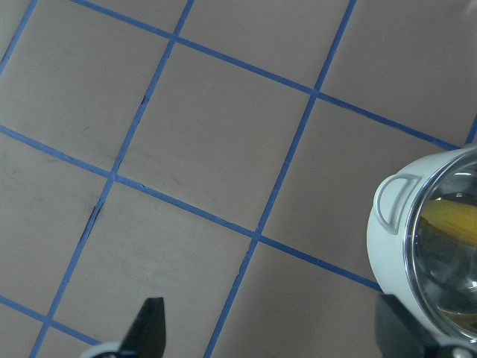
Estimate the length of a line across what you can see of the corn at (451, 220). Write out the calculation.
Real size ≈ 4.1 cm
Opposite edges: (447, 233), (458, 203)
Apparent size = √((458 - 447)² + (233 - 203)²) = 32 px
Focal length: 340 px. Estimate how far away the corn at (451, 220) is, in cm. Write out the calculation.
Distance from the camera = focal length × real size / apparent size = 340 × 4.1 / 32 = 43.6 cm
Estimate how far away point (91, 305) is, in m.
0.52
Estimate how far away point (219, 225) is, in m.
0.52
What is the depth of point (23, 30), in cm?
55.6
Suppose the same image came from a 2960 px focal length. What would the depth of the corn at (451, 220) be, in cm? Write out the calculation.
Distance from the camera = focal length × real size / apparent size = 2960 × 4.1 / 32 = 379.2 cm
